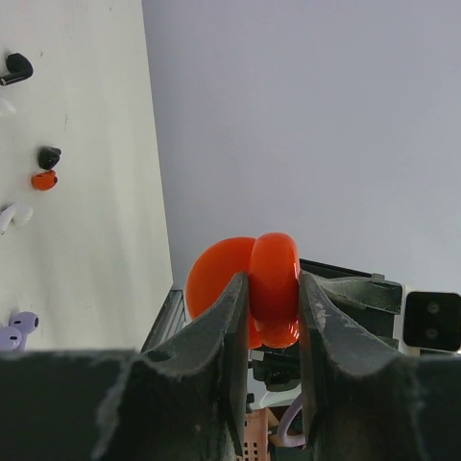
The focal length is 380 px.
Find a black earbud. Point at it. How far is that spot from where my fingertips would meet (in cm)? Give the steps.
Where the fingertips would meet: at (273, 278), depth ≈ 14.9 cm
Black earbud: at (18, 66), depth ≈ 26.2 cm
Ahead = object depth - fingertip depth = 26.2 - 14.9 = 11.3 cm
Right of the fingertips ≈ -18.3 cm
Down from the fingertips ≈ -13.5 cm
Distance = √(ahead² + right² + down²) = √(11.3² + (-18.3)² + (-13.5)²) = 25.4 cm
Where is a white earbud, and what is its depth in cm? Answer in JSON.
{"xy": [18, 213], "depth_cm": 25.7}
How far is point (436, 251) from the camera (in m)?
0.872
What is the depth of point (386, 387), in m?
0.043
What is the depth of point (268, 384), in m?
0.364
